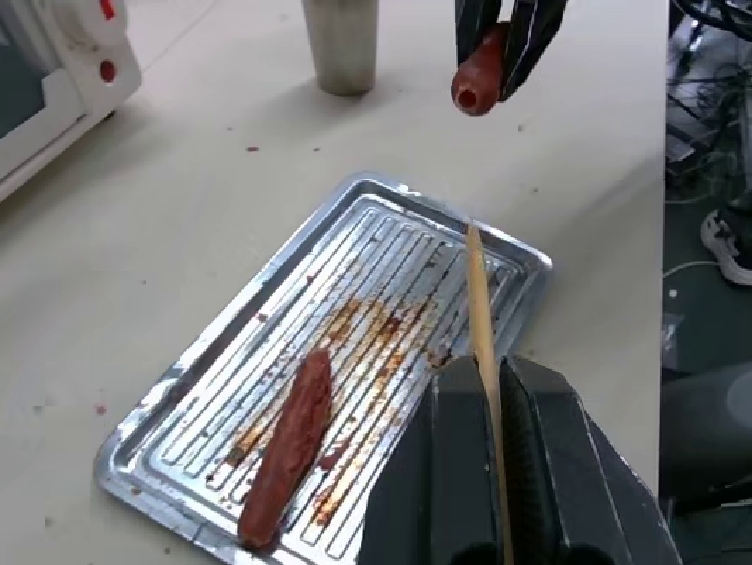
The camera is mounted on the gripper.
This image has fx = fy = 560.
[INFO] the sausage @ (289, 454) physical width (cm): 2.0
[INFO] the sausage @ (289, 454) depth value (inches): 9.7
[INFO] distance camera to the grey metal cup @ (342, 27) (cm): 40.3
